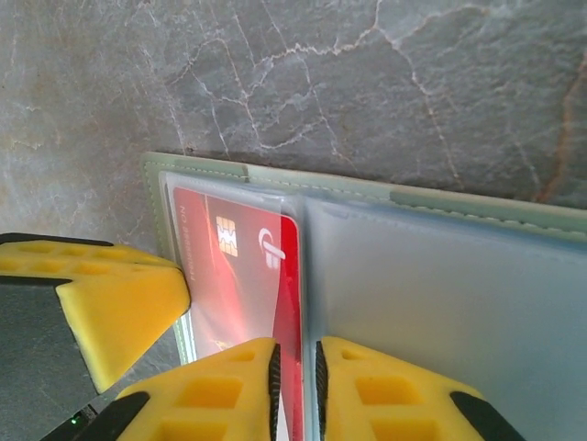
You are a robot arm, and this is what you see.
(1) The point at x=474, y=322 — depth, in centimetres? Don't use digits.
Solution: seven centimetres
(2) I need to know which of the point at x=448, y=184 and the point at x=298, y=412 is farther from the camera.
Solution: the point at x=298, y=412
(3) For this image, determine the depth of the point at x=540, y=293. I need it in centimetres. Don't use digits.
Solution: six centimetres
(4) how far away is the point at x=298, y=412 from the point at x=292, y=279
I need it in centimetres. Don't use digits.
Solution: four centimetres
(5) Depth estimate for the point at x=81, y=232, please. I need it in centimetres. Don't use digits.
Solution: twenty-two centimetres
